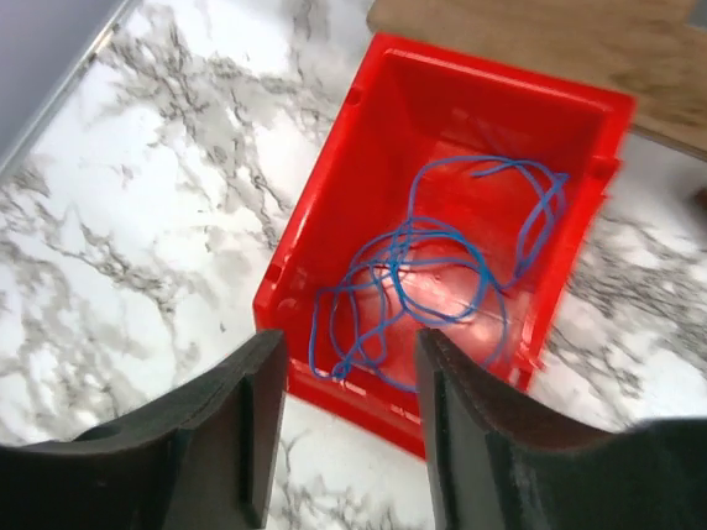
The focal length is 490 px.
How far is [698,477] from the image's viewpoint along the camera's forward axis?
0.099 feet

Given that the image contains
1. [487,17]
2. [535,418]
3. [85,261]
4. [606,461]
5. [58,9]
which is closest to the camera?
[606,461]

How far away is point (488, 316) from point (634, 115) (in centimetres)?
13.3

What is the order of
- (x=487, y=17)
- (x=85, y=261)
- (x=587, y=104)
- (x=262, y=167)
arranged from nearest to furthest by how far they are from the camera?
(x=587, y=104)
(x=487, y=17)
(x=262, y=167)
(x=85, y=261)

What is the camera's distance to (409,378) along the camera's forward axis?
265mm

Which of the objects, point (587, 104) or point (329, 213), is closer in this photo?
point (587, 104)

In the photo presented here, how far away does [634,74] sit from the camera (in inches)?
10.16

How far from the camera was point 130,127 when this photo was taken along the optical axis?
1.165 feet

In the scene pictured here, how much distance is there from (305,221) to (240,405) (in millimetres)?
130

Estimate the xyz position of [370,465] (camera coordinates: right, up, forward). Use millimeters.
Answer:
(9, -111, 266)

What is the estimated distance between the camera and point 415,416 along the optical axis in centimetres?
22.3

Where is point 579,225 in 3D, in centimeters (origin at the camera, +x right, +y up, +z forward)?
(8.9, 1.6, 18.9)

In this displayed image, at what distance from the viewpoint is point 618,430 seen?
0.778ft

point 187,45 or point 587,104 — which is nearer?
point 587,104

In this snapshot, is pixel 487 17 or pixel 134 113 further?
pixel 134 113

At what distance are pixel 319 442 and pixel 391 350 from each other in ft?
0.221

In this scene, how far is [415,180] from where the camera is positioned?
28.8 cm

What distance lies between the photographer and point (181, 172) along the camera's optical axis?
33.6cm

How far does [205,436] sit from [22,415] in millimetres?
330

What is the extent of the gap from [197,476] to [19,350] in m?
0.341

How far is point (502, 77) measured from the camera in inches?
8.18

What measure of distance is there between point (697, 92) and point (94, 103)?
39.4cm

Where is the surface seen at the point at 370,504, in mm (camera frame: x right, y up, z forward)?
(9, -131, 261)
